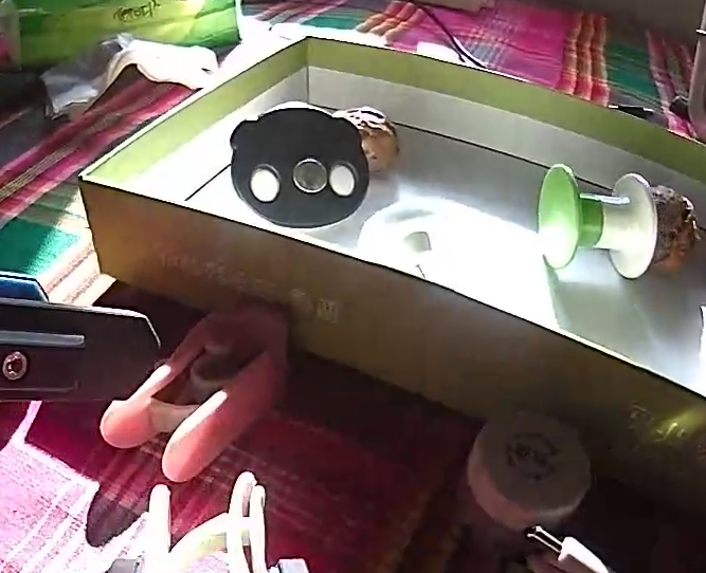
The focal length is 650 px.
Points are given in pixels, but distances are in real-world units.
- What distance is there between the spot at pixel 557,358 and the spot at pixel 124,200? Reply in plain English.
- 11.4 centimeters or so.
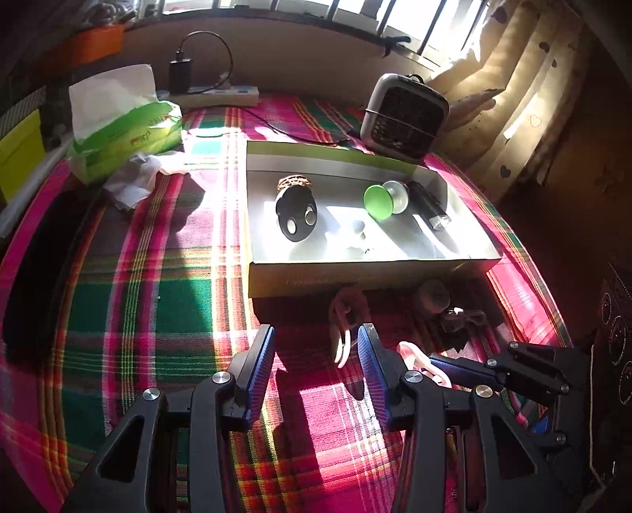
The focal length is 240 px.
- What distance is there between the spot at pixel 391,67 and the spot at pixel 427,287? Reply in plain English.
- 64.2 centimeters or so.
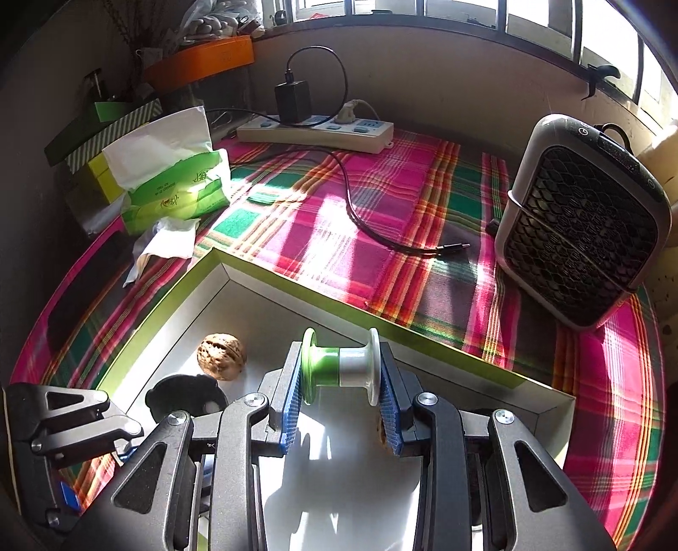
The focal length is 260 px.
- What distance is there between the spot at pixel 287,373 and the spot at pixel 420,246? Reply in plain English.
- 15.1 centimeters or so.
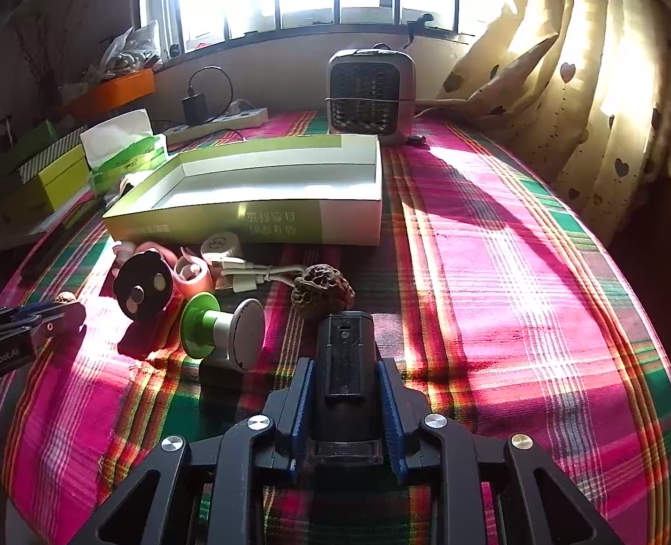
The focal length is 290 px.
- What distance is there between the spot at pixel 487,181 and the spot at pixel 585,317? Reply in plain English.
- 19.3 centimeters or so.
